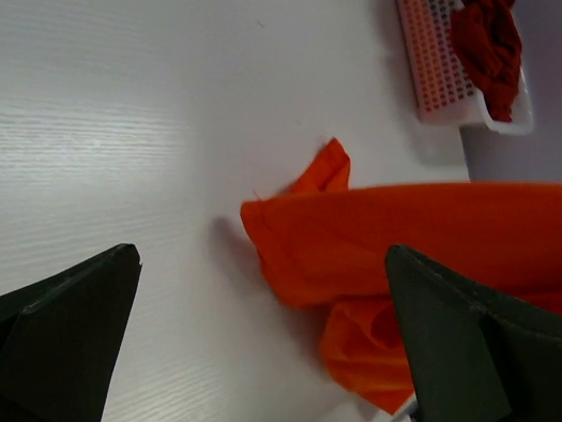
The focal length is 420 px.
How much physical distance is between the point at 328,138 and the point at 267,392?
0.894 feet

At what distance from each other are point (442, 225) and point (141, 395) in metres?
0.232

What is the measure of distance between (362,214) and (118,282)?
0.190 meters

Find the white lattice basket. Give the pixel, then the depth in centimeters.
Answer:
(429,50), 59.9 centimeters

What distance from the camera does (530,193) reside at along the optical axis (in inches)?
9.30

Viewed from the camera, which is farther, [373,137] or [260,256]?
[373,137]

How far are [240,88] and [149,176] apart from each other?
0.437 ft

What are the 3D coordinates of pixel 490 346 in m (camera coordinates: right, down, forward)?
(0.040, 0.026, 0.079)

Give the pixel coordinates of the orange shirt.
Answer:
(413, 243)

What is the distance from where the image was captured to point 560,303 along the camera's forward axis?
24.3cm

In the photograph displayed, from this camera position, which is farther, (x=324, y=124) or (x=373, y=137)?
(x=373, y=137)

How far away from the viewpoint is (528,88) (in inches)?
29.08

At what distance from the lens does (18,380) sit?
0.267ft

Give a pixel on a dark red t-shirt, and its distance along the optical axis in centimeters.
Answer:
(483, 18), 54.9 centimeters

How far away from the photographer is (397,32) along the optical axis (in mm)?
637

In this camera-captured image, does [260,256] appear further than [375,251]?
Yes

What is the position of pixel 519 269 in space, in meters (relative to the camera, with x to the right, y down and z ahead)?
(0.143, 0.035, 0.251)

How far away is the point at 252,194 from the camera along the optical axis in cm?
38.5

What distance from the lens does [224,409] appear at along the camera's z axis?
0.332m

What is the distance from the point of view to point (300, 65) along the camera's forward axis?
0.460 metres
